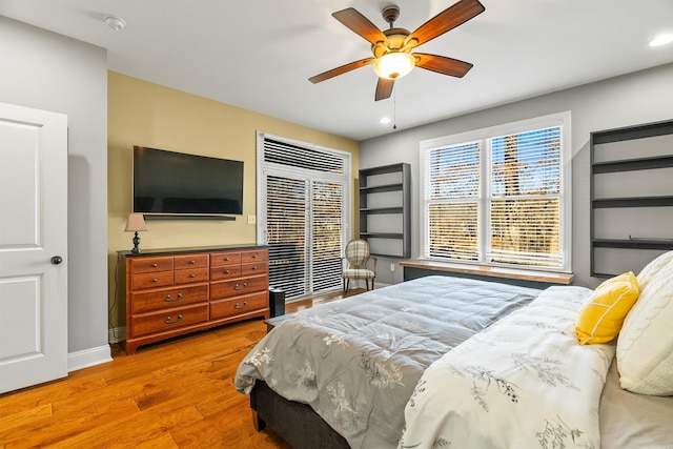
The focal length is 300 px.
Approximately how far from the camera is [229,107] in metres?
3.95

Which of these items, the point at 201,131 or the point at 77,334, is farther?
the point at 201,131

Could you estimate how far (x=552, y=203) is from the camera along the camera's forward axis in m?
3.64

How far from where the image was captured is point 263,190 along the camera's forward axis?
429 cm

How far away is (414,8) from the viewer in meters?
2.19

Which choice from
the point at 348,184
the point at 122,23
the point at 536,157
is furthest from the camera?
the point at 348,184

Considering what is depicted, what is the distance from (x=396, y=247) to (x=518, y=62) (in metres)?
3.03

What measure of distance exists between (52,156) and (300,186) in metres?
2.97

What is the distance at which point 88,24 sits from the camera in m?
2.36

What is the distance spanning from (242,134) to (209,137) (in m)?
0.45

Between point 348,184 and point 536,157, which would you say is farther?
point 348,184

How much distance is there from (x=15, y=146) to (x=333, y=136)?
398cm

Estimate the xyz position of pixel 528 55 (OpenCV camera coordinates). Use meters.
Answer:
(1.76, -1.55, 2.79)

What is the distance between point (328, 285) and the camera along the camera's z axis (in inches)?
207

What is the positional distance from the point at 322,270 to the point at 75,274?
10.8 ft

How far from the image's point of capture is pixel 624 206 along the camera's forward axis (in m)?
3.14

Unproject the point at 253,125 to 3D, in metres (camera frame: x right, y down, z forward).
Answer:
(-1.14, -1.37, 4.20)

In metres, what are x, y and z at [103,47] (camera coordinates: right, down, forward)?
(-2.04, -1.55, 2.66)

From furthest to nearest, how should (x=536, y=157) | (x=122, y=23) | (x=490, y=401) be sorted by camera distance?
(x=536, y=157) → (x=122, y=23) → (x=490, y=401)

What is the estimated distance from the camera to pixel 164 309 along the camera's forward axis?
2.97 metres

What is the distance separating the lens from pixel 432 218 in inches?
188

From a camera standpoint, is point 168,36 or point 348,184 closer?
point 168,36

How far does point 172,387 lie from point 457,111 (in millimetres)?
4460
